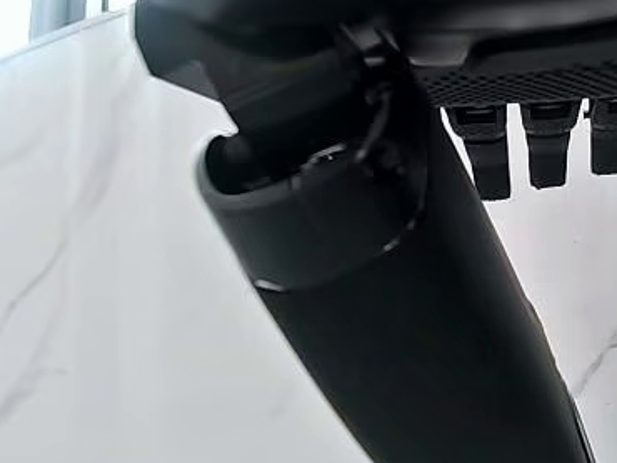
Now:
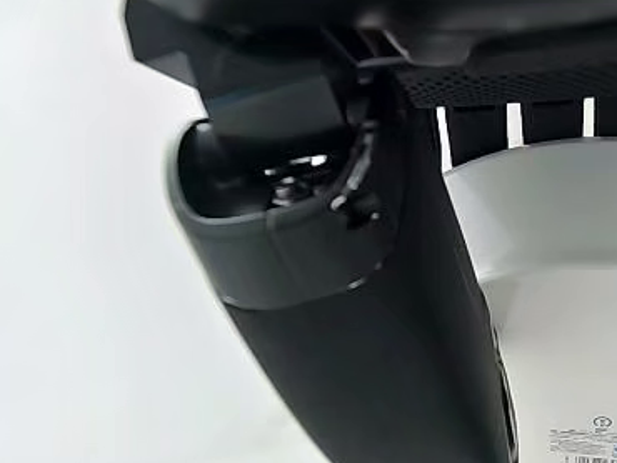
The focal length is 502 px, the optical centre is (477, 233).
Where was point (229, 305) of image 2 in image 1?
on the gripper
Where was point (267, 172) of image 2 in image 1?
on the gripper
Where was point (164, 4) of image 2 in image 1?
on the gripper
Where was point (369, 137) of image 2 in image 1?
on the gripper
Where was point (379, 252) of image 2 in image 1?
on the gripper
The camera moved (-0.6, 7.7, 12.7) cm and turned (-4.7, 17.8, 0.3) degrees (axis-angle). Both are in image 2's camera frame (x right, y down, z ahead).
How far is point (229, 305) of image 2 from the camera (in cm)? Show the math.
In image 1: it moves with the camera, so can't triangulate
Depth by eye ≈ 5.9 cm
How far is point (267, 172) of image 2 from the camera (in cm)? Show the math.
In image 1: it moves with the camera, so can't triangulate
Depth by eye ≈ 5.7 cm
